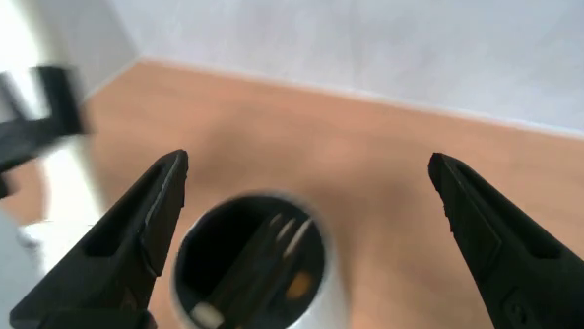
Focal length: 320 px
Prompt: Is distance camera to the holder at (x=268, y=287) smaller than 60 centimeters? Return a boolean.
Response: true

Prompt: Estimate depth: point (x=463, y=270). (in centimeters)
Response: 43.7

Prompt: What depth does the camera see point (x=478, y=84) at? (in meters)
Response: 0.533

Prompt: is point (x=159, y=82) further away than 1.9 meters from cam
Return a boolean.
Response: false

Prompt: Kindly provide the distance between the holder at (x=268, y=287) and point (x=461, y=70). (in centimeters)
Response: 47.9

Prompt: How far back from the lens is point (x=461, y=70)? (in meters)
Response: 0.533

